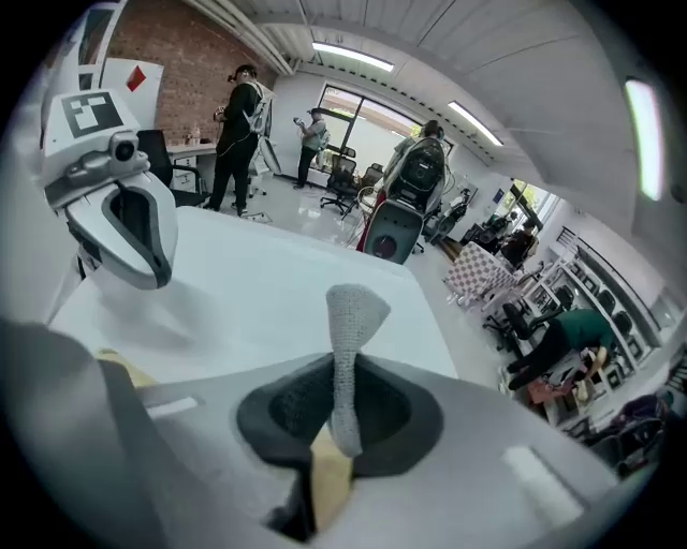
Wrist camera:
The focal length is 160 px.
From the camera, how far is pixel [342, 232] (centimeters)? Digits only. 247.1
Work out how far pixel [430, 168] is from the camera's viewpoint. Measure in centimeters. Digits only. 84.7
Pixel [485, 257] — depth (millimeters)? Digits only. 1786
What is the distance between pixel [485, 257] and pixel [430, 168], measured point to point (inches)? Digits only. 67.8
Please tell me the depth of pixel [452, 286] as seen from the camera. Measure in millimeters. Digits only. 2310
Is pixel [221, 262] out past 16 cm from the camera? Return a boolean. True
